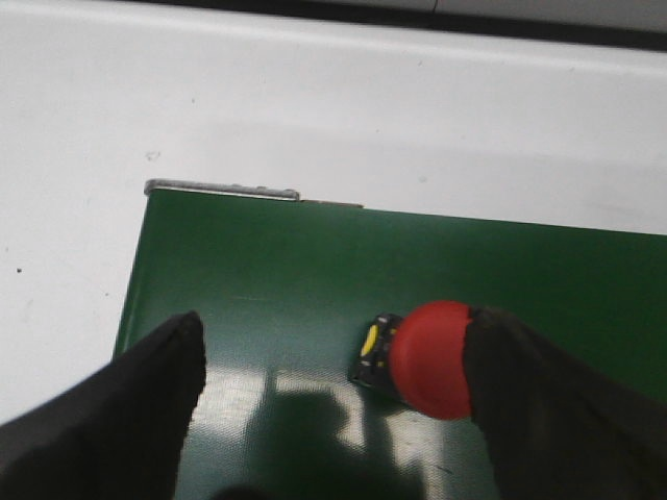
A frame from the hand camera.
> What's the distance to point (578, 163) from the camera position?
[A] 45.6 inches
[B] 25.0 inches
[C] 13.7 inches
C
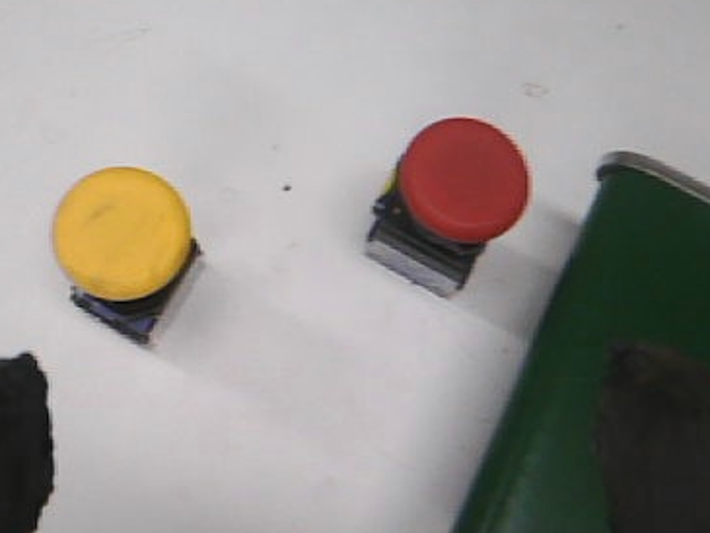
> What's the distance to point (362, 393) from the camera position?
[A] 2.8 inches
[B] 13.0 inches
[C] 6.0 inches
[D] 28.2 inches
B
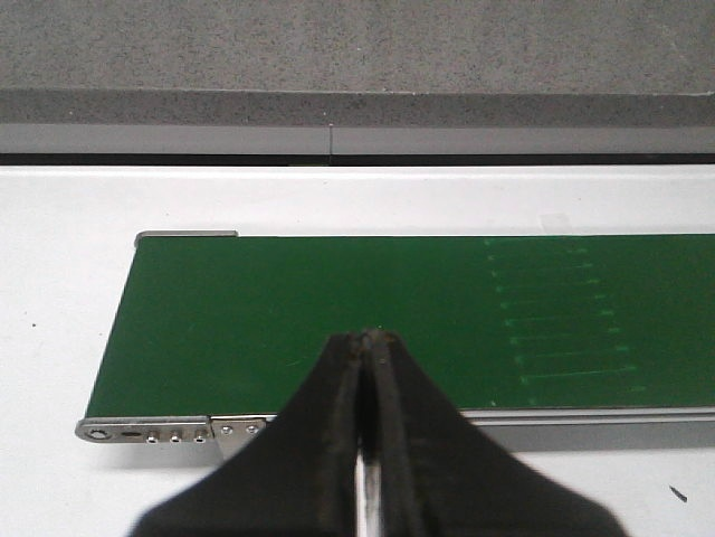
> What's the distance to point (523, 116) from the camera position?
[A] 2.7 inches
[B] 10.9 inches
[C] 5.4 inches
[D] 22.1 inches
D
